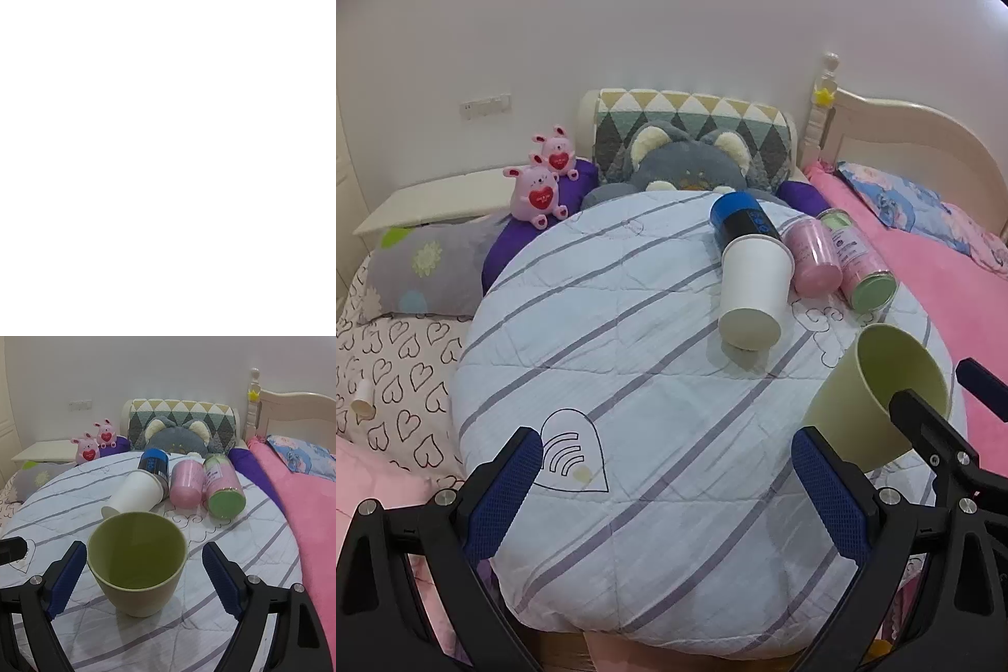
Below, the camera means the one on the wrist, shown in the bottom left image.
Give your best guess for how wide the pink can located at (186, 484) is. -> Around 2.3 inches across.
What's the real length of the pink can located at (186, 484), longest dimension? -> Looks like 3.6 inches.
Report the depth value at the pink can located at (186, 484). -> It's 11.2 inches away.
